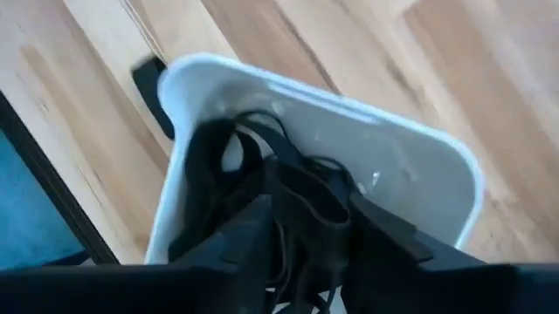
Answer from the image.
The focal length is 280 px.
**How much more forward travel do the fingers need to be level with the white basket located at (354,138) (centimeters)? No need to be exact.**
8cm forward.

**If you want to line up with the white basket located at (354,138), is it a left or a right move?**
Right, no doubt.

